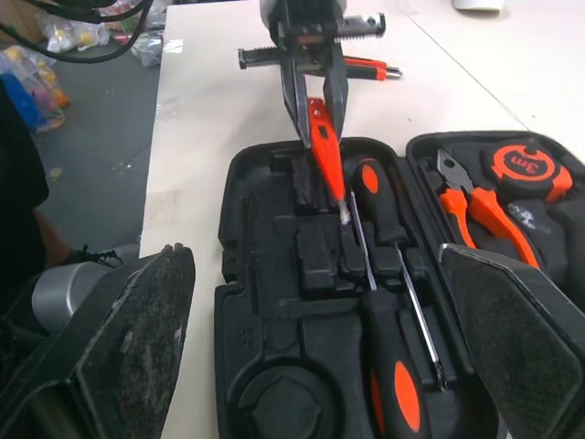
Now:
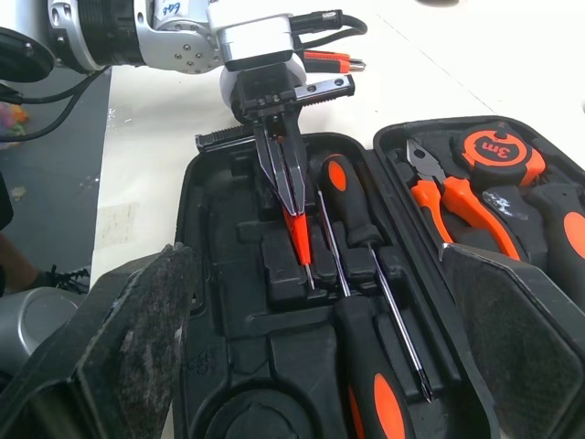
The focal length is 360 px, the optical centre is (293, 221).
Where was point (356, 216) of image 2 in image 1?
[386, 218]
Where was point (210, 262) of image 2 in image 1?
[249, 249]
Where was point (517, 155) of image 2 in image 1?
[545, 171]
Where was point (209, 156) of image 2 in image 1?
[251, 153]
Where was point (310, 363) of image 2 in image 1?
[336, 346]
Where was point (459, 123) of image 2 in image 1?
[490, 137]
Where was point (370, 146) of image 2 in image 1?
[403, 154]
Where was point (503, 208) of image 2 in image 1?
[527, 220]
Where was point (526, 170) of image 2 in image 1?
[552, 186]
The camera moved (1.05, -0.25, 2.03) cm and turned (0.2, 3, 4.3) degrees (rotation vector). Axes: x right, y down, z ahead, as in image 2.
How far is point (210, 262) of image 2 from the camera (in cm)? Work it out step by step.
In image 1: (249, 249)
Lens distortion: small
Without the rotation = (249, 249) rotated by (-0.2, -3, -4.3) degrees = (232, 254)
Shift in x = 232 - 210 = 22 px
Pixels from centre = 232 - 293 = -61 px
Depth = (focal length * move right - pixels from centre * move ahead) / shift = (360 * 1.05 - (-61) * 2.03) / 22 = (378 - (-123.83)) / 22 = 501.83 / 22 = 22.8 cm
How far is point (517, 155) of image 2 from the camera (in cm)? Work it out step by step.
In image 1: (545, 171)
Lens distortion: small
Without the rotation = (545, 171) rotated by (-0.2, -3, -4.3) degrees = (514, 157)
Shift in x = 514 - 517 = -3 px, too small to triangulate
Depth by eye ~ 27.3 cm
